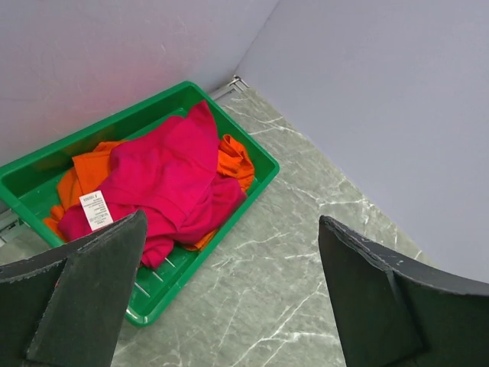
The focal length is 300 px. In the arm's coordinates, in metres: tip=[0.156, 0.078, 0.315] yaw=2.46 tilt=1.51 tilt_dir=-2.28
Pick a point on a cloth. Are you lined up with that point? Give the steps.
Cloth: pixel (163, 175)
Where the gripper would land, going straight down: (114, 324)
Gap right in the picture ≈ 0.004 m
Gap up in the picture ≈ 0.177 m
Picture right, in the arm's axes = (cos(yaw), sin(yaw)) = (cos(2.46), sin(2.46)) = (-0.777, 0.630)
Picture up, in the arm's axes = (-sin(yaw), cos(yaw)) = (-0.630, -0.777)
Move = gap right × picture right + gap up × picture up = 0.004 × (-0.777, 0.630) + 0.177 × (-0.630, -0.777) = (-0.115, -0.135) m
Target = tip + move = (0.156, 0.078) + (-0.115, -0.135) = (0.041, -0.057) m
Distance to move = √((-0.115)² + (-0.135)²) = 0.177 m
Lined up (within 0.02 m)? 0.177 ≥ 0.02, so no
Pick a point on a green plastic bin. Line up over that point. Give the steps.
Green plastic bin: pixel (29, 179)
Where the gripper would land, going straight down: (114, 324)
Gap right in the picture ≈ -0.148 m
Gap up in the picture ≈ 0.148 m
Picture right, in the arm's axes = (cos(yaw), sin(yaw)) = (cos(2.46), sin(2.46)) = (-0.777, 0.630)
Picture up, in the arm's axes = (-sin(yaw), cos(yaw)) = (-0.630, -0.777)
Move = gap right × picture right + gap up × picture up = -0.148 × (-0.777, 0.630) + 0.148 × (-0.630, -0.777) = (0.022, -0.208) m
Target = tip + move = (0.156, 0.078) + (0.022, -0.208) = (0.178, -0.130) m
Distance to move = √(0.022² + (-0.208)²) = 0.209 m
Lined up before moving (within 0.02 m)? 0.209 ≥ 0.02, so no
